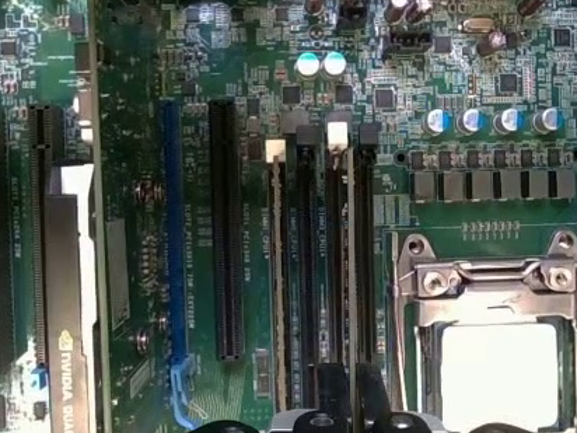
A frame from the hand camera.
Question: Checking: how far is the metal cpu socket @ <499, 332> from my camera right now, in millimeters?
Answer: It's about 194 mm away.

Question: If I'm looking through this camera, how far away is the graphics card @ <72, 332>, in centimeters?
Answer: I'd estimate 12.9 cm.

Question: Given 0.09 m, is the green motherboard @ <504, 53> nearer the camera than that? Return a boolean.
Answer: false

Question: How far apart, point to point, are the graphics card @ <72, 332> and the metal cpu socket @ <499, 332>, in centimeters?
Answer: 14.2 cm

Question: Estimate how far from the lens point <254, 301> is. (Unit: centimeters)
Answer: 19.8 cm or so.

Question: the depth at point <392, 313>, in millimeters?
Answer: It's about 198 mm away.

